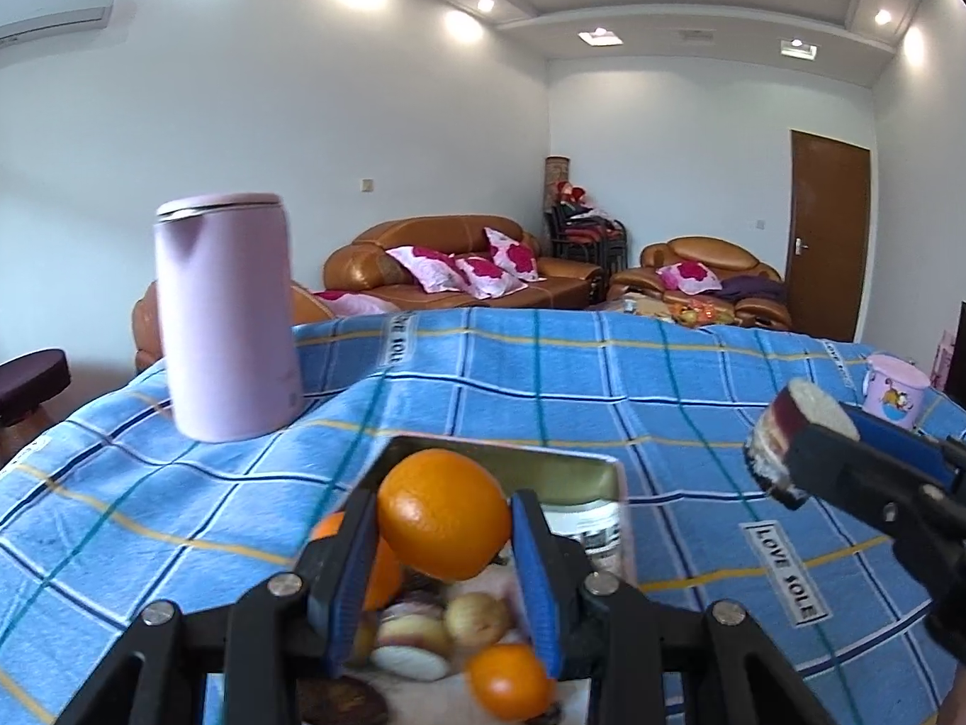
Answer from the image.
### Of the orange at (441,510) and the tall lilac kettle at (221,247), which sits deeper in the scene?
the tall lilac kettle

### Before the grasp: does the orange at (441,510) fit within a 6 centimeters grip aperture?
yes

